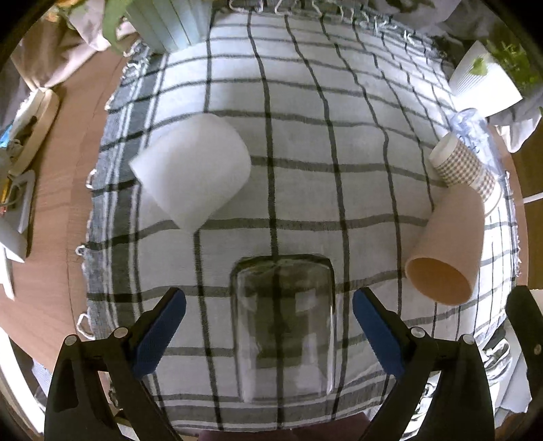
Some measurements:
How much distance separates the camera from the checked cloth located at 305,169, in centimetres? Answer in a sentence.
The estimated depth of the checked cloth located at 305,169 from the camera is 17.5 centimetres.
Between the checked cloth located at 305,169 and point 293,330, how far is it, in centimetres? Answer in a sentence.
A straight line from point 293,330 to the checked cloth located at 305,169 would be 13.7 centimetres long.
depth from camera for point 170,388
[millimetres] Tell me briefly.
The z-distance from the camera to point 170,388 is 140 millimetres.
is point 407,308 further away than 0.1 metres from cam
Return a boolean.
True
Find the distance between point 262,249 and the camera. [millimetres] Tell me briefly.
The z-distance from the camera to point 262,249 is 164 millimetres.
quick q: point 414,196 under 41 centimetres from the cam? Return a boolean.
True
